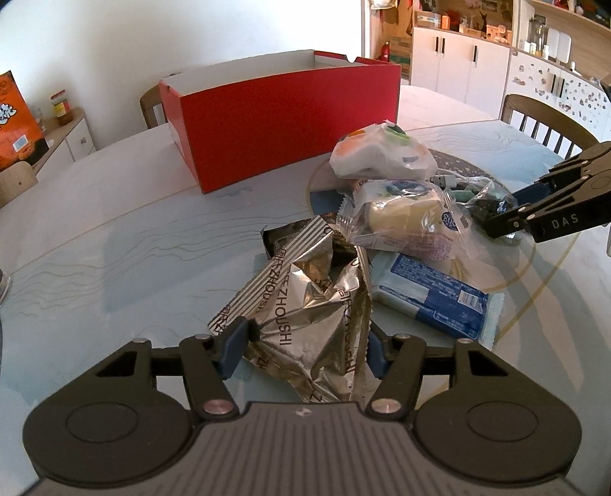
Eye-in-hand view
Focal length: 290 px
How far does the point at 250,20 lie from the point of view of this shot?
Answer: It's 84 centimetres away.
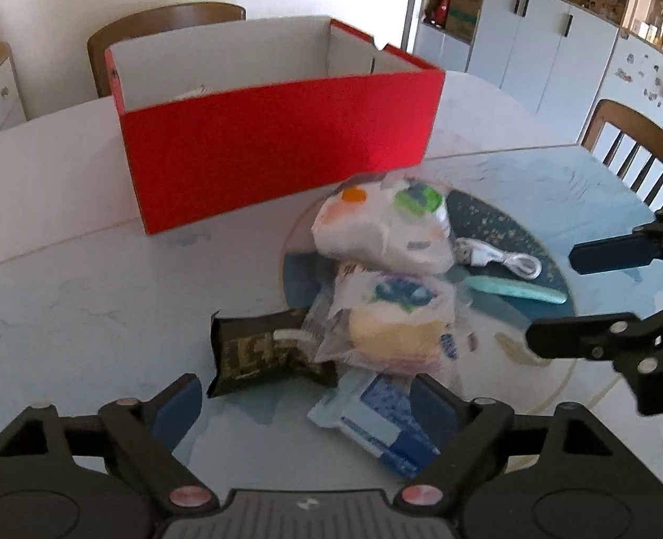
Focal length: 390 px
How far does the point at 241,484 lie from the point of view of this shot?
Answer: It's 18 centimetres away.
